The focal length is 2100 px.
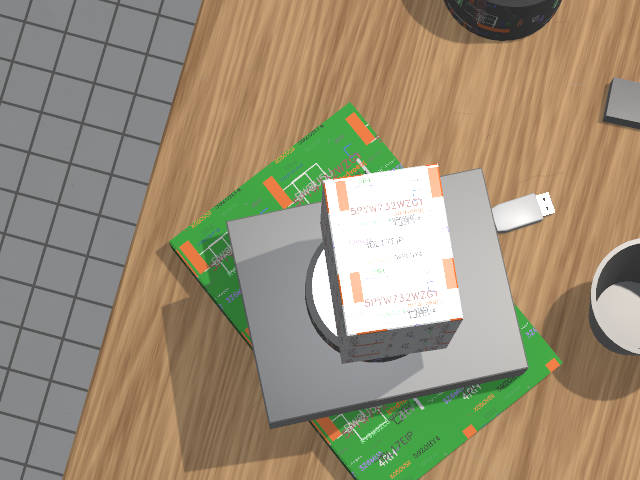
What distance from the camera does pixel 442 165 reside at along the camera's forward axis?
1368 millimetres

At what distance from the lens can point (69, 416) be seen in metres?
2.126

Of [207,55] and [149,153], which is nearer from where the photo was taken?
[207,55]

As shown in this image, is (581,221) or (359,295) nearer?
(359,295)

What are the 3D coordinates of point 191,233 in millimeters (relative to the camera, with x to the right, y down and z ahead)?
(-81, -4, 1334)

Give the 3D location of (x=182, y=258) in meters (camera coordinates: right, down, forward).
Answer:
(-0.087, 0.012, 1.332)

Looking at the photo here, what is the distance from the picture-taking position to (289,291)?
1.287m

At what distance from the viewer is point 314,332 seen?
4.210ft

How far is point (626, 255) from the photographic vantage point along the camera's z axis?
129.1 centimetres

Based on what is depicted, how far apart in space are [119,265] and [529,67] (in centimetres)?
85.7

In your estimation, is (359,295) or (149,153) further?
(149,153)

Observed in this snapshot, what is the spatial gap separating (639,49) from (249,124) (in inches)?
10.28

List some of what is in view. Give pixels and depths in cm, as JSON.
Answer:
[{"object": "box", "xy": [390, 263], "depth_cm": 112.3}]

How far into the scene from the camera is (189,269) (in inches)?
52.84

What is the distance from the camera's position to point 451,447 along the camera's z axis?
131.2cm

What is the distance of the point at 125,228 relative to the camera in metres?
2.160

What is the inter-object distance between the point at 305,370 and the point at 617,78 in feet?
0.935

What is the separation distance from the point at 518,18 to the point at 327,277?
0.703 feet
